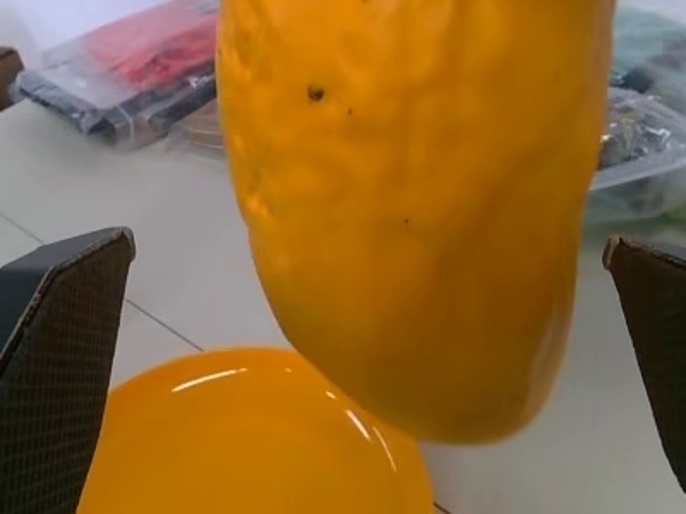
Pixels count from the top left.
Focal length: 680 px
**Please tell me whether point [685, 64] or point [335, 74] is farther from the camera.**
Point [685, 64].

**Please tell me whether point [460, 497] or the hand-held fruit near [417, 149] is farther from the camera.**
Point [460, 497].

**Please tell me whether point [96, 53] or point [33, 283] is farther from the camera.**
Point [96, 53].

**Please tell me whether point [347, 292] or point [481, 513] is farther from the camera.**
Point [481, 513].

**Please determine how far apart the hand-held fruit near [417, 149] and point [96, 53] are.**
About 738 mm.

